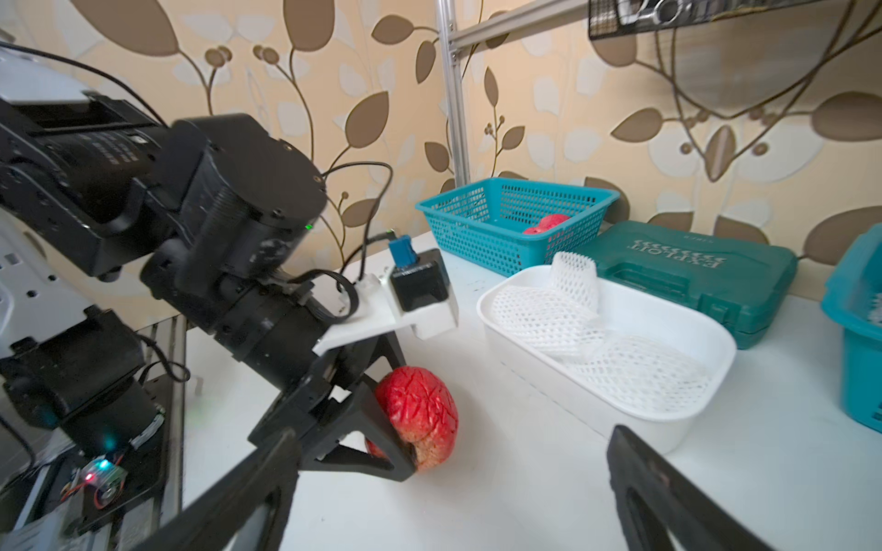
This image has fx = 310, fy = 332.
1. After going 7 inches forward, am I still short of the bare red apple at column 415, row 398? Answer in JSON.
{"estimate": false}
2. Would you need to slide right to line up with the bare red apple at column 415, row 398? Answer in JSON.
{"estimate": false}
